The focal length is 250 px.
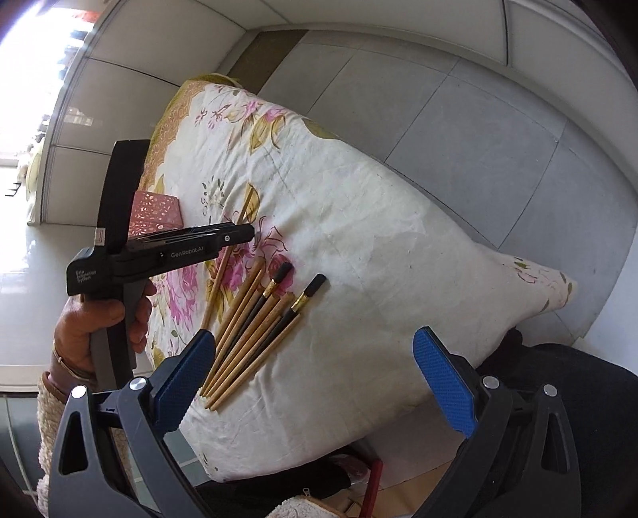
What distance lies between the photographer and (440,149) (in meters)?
0.424

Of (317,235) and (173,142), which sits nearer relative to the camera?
(317,235)

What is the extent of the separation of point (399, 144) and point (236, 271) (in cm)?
43.9

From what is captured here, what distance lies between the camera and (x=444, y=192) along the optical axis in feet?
1.392

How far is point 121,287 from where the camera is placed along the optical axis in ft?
0.447

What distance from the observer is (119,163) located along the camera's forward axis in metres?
0.118

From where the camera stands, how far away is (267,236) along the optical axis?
0.233 m

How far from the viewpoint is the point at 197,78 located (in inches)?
17.88

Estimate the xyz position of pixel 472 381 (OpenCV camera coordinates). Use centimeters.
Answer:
(5.6, 4.2, 6.6)

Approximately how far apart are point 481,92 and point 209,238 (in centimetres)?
60.7

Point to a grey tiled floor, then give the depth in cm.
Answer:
(458, 132), 39.7 cm

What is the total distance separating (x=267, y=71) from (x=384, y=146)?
2.102ft

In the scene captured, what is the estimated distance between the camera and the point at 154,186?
0.458 meters

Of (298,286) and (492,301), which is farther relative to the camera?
(298,286)

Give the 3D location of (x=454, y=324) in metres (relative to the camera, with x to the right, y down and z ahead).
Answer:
(0.091, 0.039, 0.138)

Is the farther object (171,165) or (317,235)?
(171,165)

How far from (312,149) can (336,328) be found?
157 mm

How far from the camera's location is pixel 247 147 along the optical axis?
0.263m
